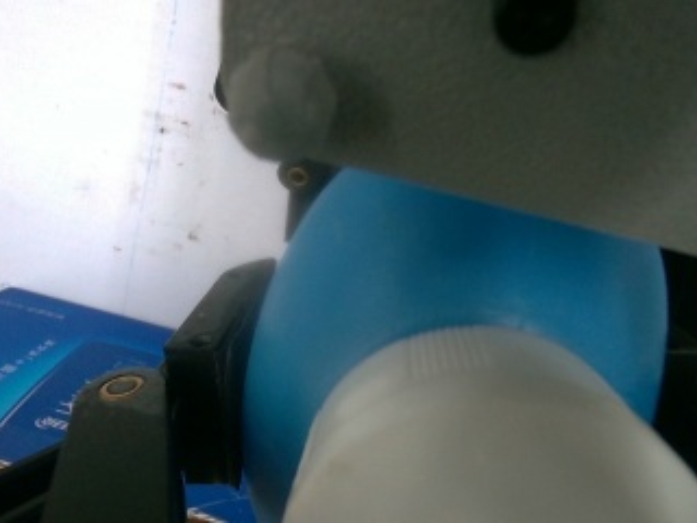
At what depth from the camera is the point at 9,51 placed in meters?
0.319

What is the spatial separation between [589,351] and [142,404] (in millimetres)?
62

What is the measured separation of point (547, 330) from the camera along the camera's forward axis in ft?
0.195

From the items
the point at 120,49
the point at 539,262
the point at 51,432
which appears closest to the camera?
the point at 539,262

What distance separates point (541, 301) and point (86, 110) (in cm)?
35.1

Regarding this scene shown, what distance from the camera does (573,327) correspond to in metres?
0.061

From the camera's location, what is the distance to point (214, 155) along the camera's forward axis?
0.331 m

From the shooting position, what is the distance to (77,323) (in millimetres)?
338

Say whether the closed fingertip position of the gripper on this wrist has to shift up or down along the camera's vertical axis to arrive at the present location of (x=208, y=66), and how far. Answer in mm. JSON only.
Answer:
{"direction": "up", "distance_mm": 137}

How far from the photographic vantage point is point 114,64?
1.044ft

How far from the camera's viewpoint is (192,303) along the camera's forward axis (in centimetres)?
36.2

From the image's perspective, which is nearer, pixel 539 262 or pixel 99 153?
pixel 539 262

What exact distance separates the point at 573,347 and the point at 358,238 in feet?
0.104

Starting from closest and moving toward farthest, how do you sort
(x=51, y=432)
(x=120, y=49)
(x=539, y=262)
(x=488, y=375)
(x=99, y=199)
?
(x=488, y=375) < (x=539, y=262) < (x=51, y=432) < (x=120, y=49) < (x=99, y=199)

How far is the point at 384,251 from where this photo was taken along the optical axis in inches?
2.43

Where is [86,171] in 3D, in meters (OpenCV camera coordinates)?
(-0.186, -0.064, 0.338)

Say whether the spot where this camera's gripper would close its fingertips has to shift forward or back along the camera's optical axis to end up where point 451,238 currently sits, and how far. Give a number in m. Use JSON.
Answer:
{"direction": "back", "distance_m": 0.053}

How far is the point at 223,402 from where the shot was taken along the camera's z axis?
0.075 meters

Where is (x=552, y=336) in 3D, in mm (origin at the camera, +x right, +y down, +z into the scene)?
(26, 10, 60)

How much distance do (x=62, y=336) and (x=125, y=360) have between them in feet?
0.156

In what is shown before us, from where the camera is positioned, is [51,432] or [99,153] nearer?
[51,432]

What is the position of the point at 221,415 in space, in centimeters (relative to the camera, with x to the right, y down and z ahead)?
(-2.0, 2.4, 7.5)

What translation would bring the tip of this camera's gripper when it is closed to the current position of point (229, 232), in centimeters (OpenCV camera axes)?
(-9.8, -2.9, 23.2)

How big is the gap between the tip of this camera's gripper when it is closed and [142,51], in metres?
0.291

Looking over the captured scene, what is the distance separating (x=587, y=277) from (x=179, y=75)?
31.6cm

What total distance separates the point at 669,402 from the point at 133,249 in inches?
13.78

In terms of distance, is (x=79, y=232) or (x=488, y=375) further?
(x=79, y=232)
